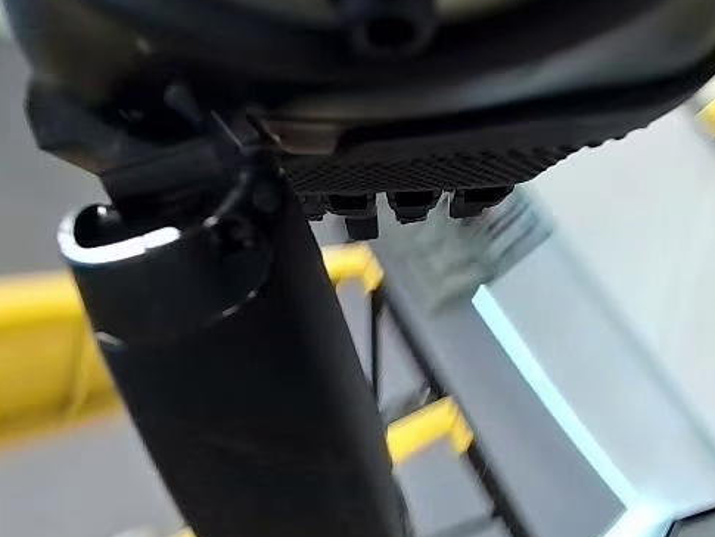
The surface at (510, 121) and the surface at (167, 319): distance, in inches?
=> 2.2 inches
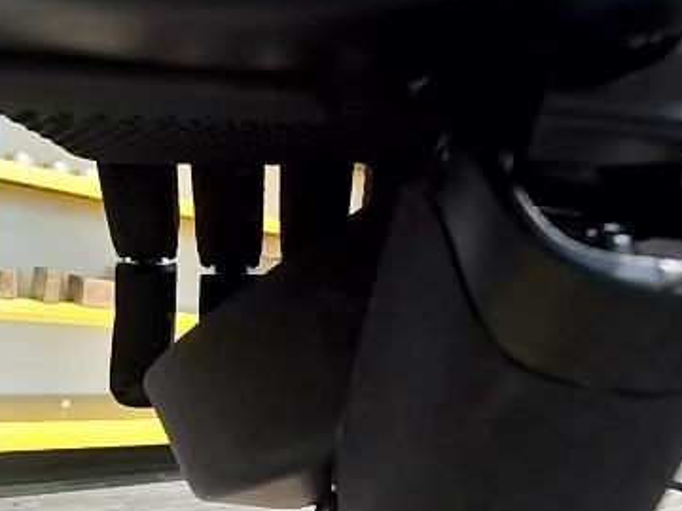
The surface at (194, 48) and the surface at (239, 159): distance, in inches?
=> 1.7 inches
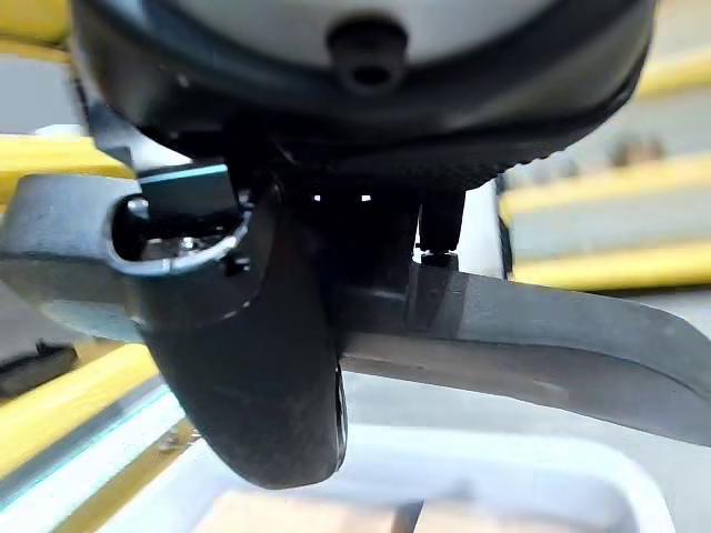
The surface at (187, 234) and the surface at (512, 288): distance, in inches?
=> 3.8 inches
